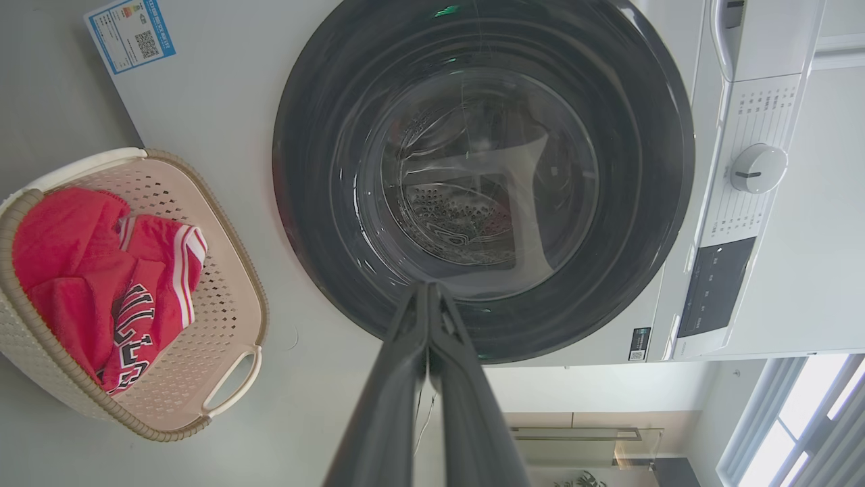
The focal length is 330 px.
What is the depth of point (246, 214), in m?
0.419
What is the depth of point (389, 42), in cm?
32.0
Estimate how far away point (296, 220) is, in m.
0.385
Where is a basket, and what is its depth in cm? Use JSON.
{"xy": [230, 297], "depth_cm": 44.4}
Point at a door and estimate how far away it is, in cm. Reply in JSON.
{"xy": [649, 168], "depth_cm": 33.6}
